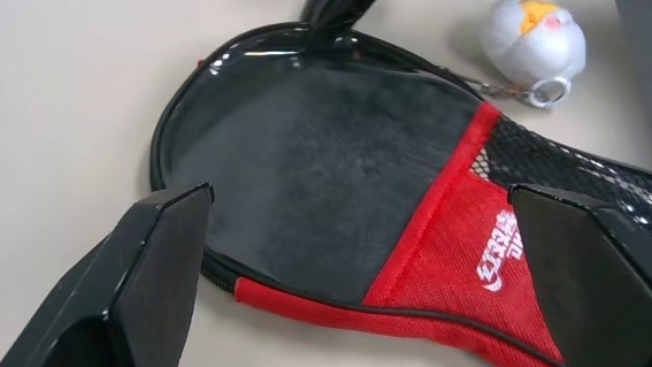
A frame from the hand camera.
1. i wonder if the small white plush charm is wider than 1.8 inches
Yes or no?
Yes.
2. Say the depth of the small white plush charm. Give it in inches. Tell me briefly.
In this image, the depth of the small white plush charm is roughly 10 inches.
